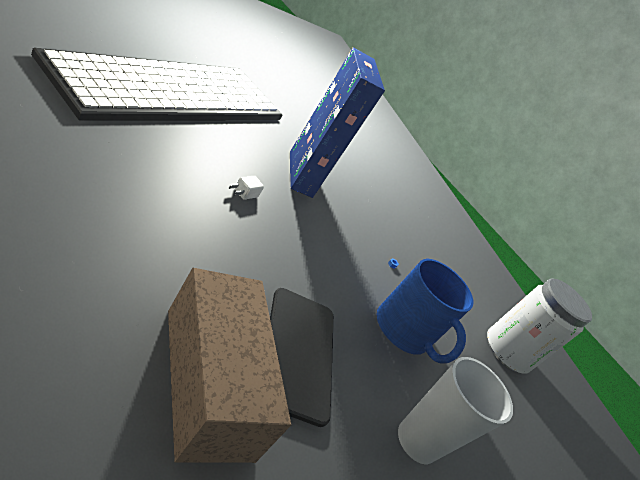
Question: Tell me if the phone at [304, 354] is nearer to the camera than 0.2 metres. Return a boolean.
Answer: False

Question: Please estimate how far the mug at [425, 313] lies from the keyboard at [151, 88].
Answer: Looks like 0.479 metres.

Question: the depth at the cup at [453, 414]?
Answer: 0.493 metres.

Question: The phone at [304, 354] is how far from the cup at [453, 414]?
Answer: That's roughly 0.157 metres.

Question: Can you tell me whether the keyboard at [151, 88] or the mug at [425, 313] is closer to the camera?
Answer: The mug is nearer the lens.

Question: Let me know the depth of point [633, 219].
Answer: I'd estimate 2.653 metres.

